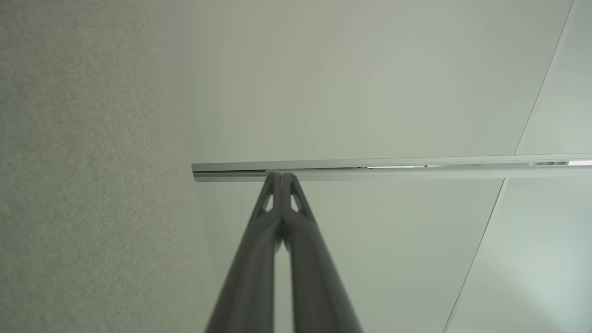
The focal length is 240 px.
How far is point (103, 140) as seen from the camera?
19.6 cm

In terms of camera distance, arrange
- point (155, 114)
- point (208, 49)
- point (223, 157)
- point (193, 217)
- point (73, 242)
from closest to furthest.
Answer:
point (73, 242) → point (155, 114) → point (193, 217) → point (208, 49) → point (223, 157)

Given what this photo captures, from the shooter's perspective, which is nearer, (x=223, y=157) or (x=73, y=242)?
(x=73, y=242)

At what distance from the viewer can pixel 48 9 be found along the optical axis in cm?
14.8

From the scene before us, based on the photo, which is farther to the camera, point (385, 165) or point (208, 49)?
point (385, 165)

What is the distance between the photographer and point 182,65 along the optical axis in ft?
1.976

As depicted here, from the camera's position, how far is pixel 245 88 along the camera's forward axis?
63.4 centimetres

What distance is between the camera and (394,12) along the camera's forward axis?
1.882 feet

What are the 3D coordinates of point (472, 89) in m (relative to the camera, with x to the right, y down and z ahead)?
(0.484, -0.211, 0.662)

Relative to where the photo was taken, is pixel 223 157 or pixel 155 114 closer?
pixel 155 114

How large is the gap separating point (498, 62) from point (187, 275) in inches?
34.19

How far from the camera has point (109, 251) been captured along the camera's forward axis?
19.6cm

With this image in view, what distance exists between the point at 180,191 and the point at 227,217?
19.71 inches

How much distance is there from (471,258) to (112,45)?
1.214m

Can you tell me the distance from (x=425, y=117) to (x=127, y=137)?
0.711 metres

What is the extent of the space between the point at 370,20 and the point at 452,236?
2.595 ft

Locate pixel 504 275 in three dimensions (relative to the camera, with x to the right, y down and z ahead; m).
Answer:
(0.848, 0.445, 0.980)

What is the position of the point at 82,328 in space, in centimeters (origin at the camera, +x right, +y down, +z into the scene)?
(-15.8, 12.0, 16.5)

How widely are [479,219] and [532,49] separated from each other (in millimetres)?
557

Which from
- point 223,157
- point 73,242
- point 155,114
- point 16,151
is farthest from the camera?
point 223,157

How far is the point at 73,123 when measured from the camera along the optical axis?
0.549 ft

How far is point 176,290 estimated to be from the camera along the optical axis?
30.7 centimetres

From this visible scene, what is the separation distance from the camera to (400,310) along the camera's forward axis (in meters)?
1.012
